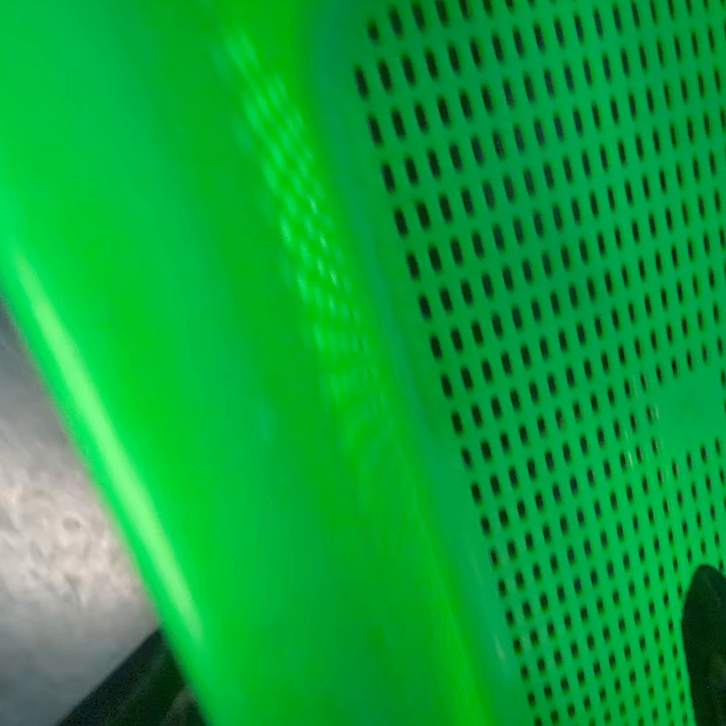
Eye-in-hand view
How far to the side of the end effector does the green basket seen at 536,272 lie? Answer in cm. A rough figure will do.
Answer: Right: 3 centimetres
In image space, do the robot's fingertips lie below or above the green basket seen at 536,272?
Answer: Below
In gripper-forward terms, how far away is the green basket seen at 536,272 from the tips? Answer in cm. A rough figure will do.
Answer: 8 centimetres
